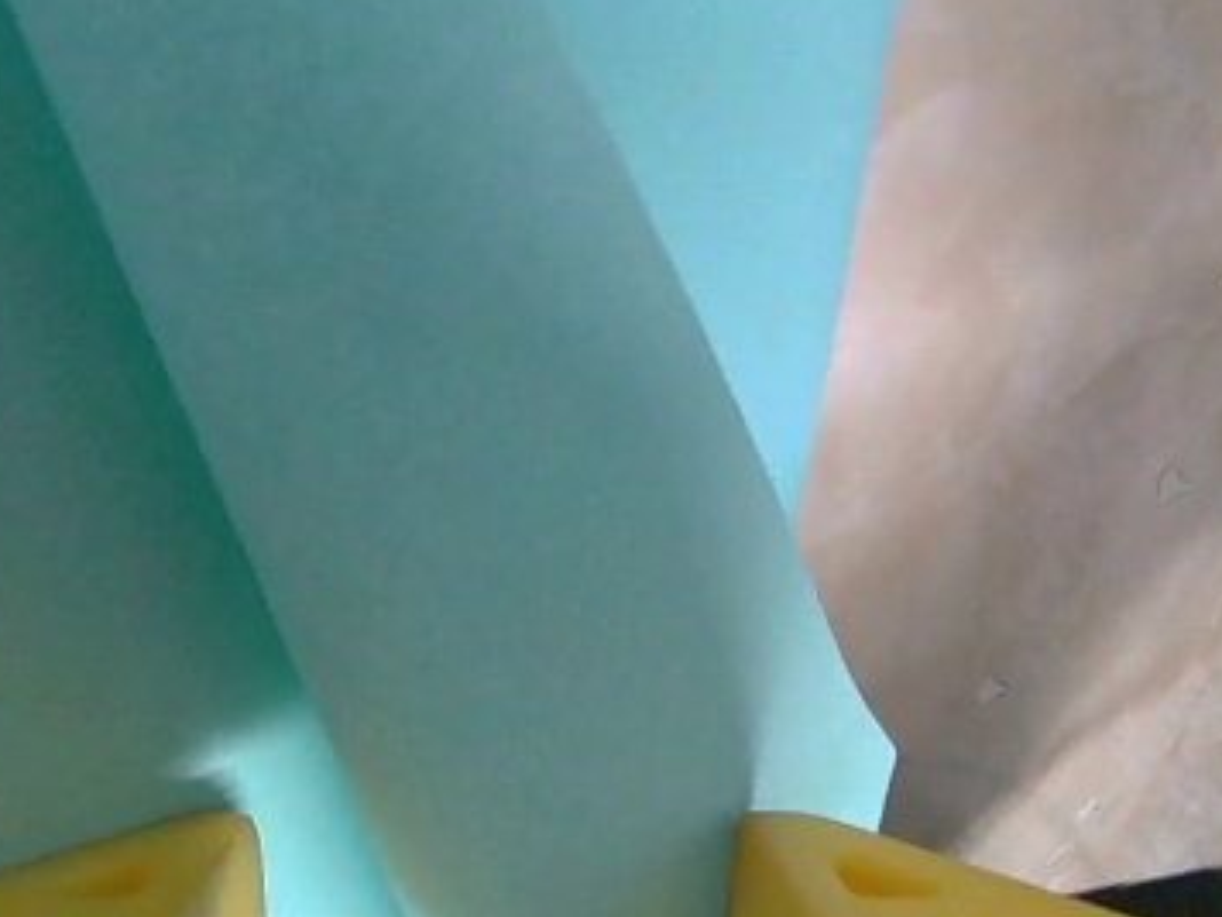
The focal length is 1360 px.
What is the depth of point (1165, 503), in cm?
21.4
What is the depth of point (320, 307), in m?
0.069
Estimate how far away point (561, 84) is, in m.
0.072
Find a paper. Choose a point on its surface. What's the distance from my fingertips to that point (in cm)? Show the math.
Where the fingertips would meet: at (486, 875), depth ~ 9.4 cm
Paper: at (441, 362), depth ~ 7.2 cm
Ahead = object depth - fingertip depth = 7.2 - 9.4 = -2.2 cm
Right of the fingertips ~ -0.3 cm
Down from the fingertips ~ -3.5 cm
Total distance = sqrt(ahead**2 + right**2 + down**2) = sqrt((-2.2)**2 + (-0.3)**2 + (-3.5)**2) = 4.1 cm
